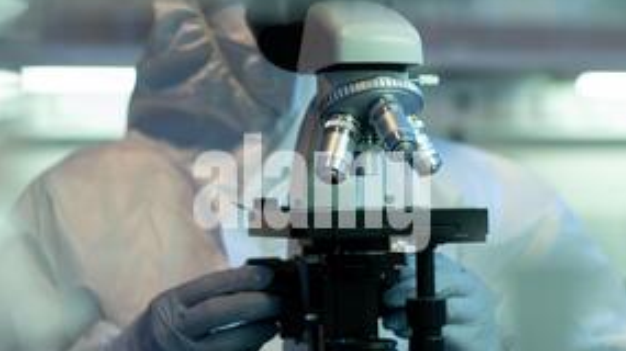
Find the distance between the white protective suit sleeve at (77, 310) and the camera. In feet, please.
5.4 ft
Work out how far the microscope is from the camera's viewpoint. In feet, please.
4.1 ft
